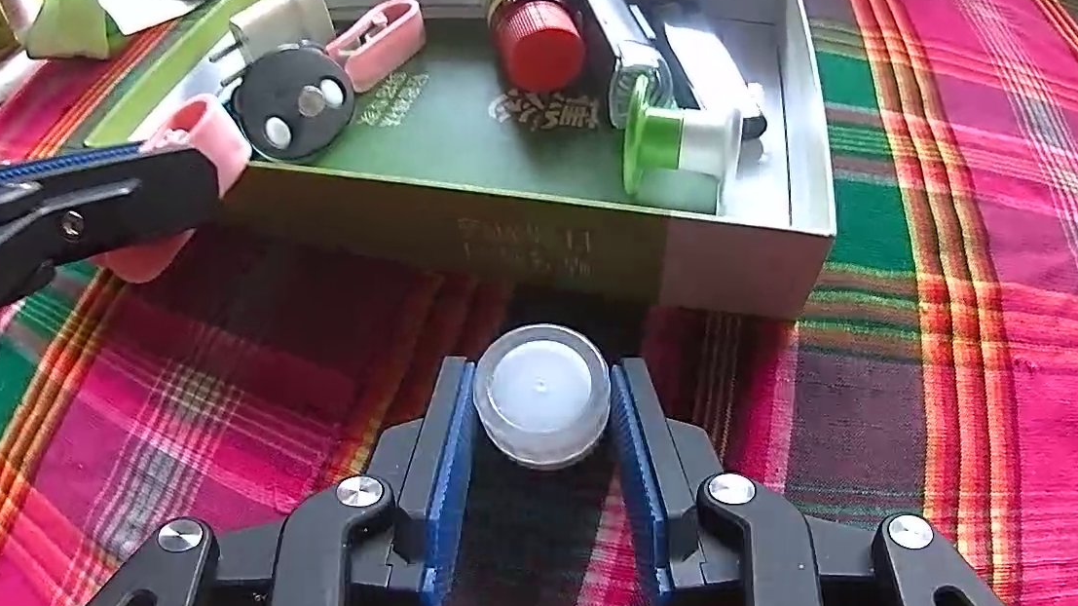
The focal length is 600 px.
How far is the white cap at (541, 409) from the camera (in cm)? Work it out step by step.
Physical span ≈ 3.0 cm
Endpoints: (541, 324), (541, 470)
Apparent span = 470 - 324 = 146 px
Distance = focal length * physical span / apparent span = 600 * 3.0 / 146 = 12.3 cm
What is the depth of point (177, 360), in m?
0.155
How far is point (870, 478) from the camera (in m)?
0.114
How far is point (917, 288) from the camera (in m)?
0.145
